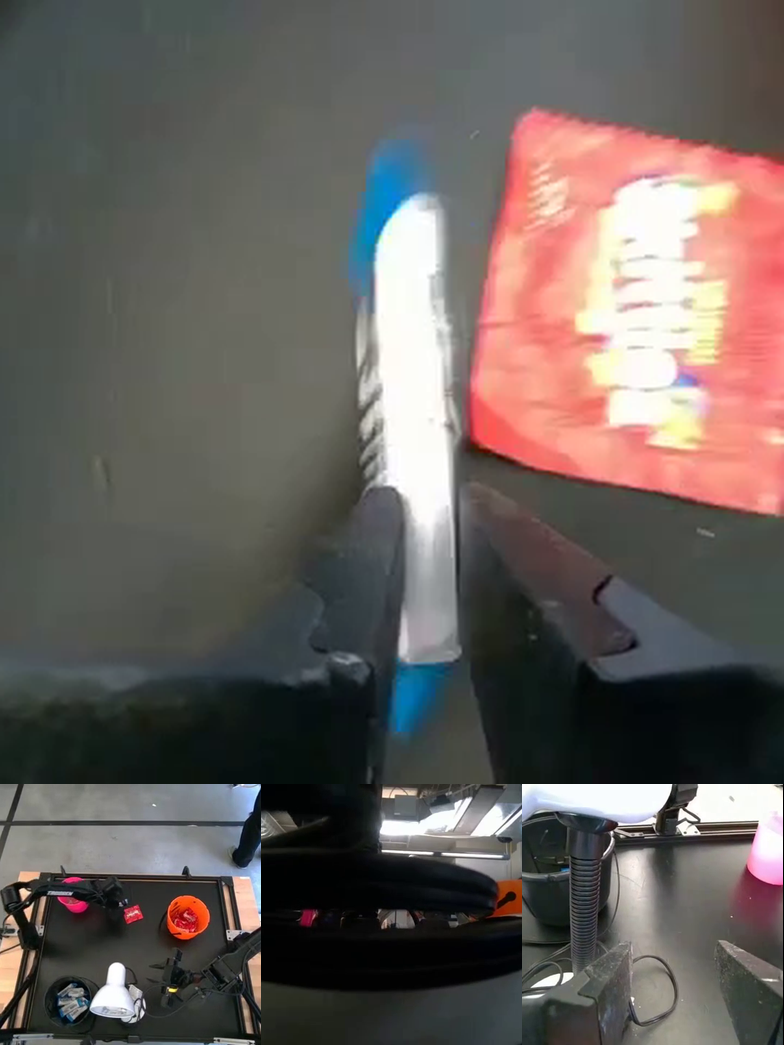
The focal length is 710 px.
the camera and the spot at (x=227, y=251) more than 0.07m apart?
A. No B. Yes
B.
Is the distance from the camera to the spot at (x=182, y=645) greater than the distance to the spot at (x=469, y=120)?
A. No B. Yes
A.
What's the camera depth reading for the spot at (x=456, y=67)?
A. 0.257m B. 0.369m C. 0.125m D. 0.179m
D.
Compute the depth of the spot at (x=633, y=244) in camera coordinates.
A. 0.372m B. 0.172m C. 0.804m
B.
Say the depth of the spot at (x=734, y=179).
A. 0.293m B. 0.480m C. 0.179m
C.
